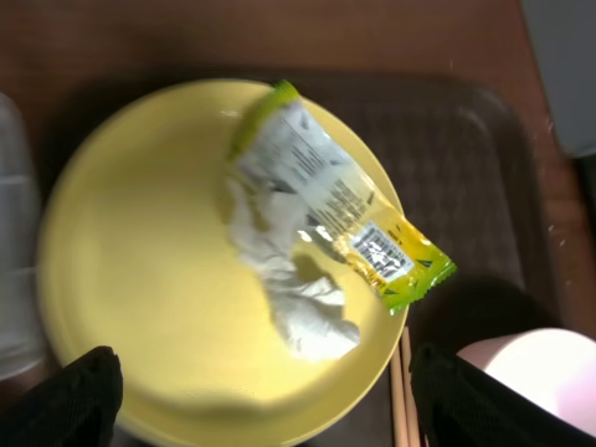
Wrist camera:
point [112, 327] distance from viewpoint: 7.3 inches
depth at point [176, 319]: 7.9 inches
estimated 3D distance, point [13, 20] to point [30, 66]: 1.1 inches
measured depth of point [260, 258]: 7.9 inches
